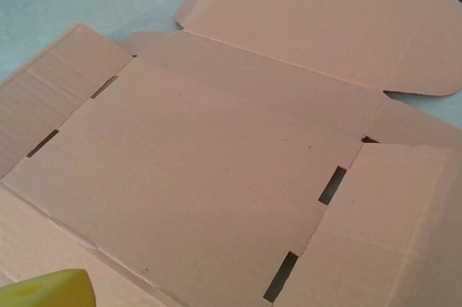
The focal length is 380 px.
How far is the box at (266, 216) displaced sideways from the gripper fingers?
Answer:
Left: 0.6 cm
How far ahead of the fingertips is the box at (266, 216), measured along the gripper's pointing direction?
a. 3.0 cm
b. 4.2 cm
c. 8.5 cm
d. 6.0 cm
Answer:
d
